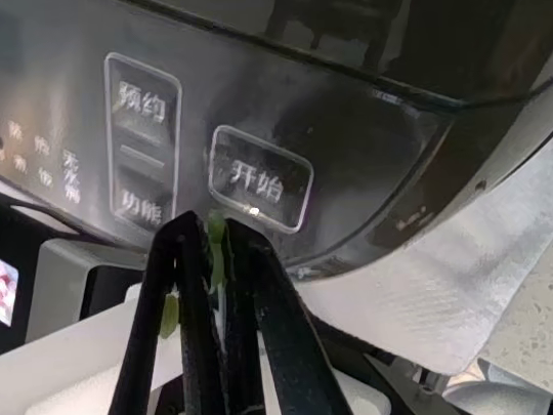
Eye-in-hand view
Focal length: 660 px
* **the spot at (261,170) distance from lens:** 134 mm
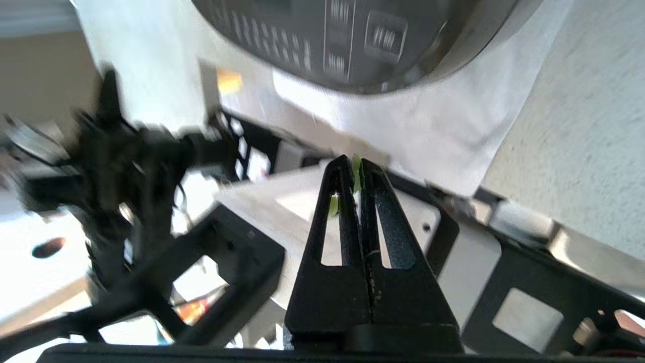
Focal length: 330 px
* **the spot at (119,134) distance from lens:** 463 mm
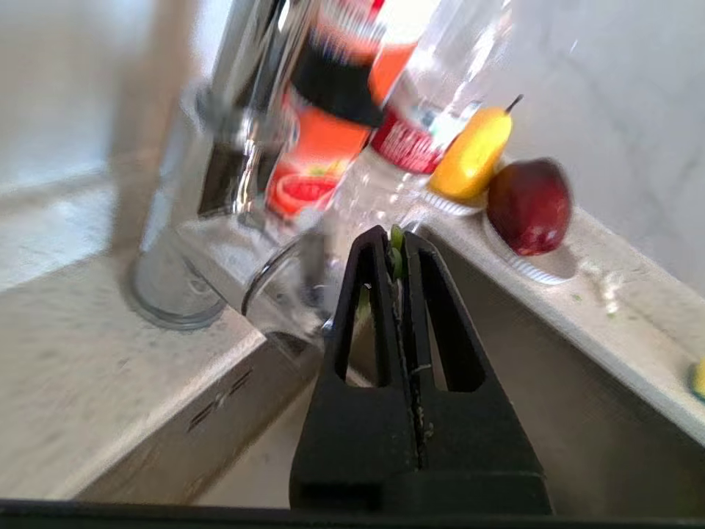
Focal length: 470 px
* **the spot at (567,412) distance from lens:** 487 mm
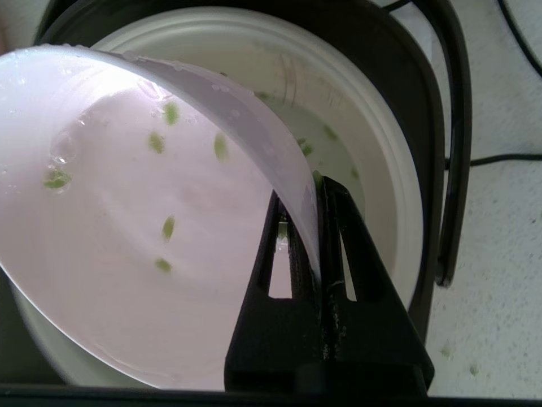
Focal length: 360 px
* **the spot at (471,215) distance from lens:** 341 mm
